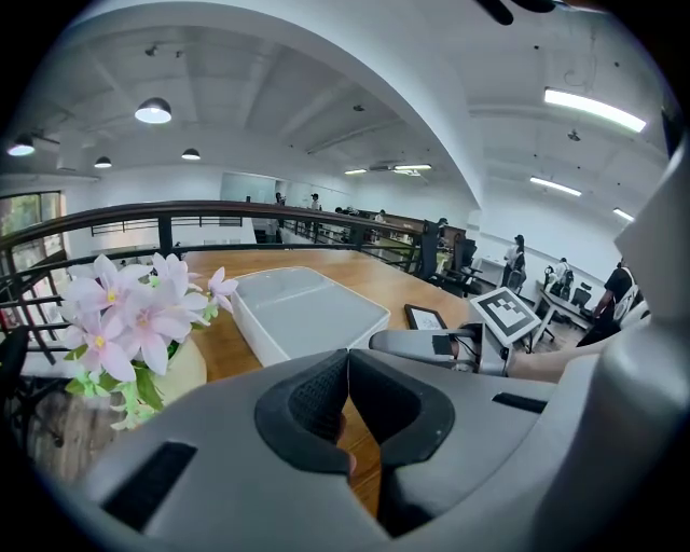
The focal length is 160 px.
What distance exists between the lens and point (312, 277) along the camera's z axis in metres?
0.370

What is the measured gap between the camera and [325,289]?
0.328 meters

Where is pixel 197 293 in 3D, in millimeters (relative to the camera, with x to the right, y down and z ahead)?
(-148, 20, 130)

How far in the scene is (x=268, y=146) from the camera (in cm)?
401.4

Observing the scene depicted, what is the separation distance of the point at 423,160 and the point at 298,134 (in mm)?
3807

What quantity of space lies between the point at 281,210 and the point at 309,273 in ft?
2.107

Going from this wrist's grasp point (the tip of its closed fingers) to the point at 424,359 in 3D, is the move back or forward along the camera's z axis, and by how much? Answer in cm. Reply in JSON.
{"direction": "forward", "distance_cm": 3.0}

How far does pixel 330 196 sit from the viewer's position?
5.909 metres

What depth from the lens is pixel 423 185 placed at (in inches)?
190.90

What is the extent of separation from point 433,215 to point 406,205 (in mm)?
987

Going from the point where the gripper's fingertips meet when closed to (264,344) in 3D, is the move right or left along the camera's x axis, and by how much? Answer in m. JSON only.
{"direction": "left", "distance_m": 0.115}

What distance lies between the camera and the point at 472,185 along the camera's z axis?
2.801 m

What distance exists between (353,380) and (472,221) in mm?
6059

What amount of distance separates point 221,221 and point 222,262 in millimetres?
5229

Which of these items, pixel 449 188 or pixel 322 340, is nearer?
pixel 322 340

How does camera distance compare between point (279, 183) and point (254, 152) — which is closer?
point (254, 152)

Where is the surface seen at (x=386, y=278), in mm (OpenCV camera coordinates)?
(188, 23, 726)

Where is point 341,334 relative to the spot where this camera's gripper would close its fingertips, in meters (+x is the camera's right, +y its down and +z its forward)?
(-0.013, 0.030, 0.104)

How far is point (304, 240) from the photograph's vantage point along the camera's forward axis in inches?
185.66

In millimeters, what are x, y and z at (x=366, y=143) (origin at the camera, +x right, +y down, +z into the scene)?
(621, -3880, 4078)

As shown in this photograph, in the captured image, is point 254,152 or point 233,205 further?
point 254,152

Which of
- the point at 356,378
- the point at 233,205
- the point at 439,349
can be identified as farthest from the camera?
the point at 233,205

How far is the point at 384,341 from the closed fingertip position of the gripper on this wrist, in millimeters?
72

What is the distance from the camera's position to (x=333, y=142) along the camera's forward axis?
413.7cm

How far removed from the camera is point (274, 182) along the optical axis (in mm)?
4904

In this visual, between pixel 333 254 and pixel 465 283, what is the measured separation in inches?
82.99

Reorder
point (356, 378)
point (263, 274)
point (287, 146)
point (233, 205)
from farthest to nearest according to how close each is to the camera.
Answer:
point (287, 146), point (233, 205), point (263, 274), point (356, 378)
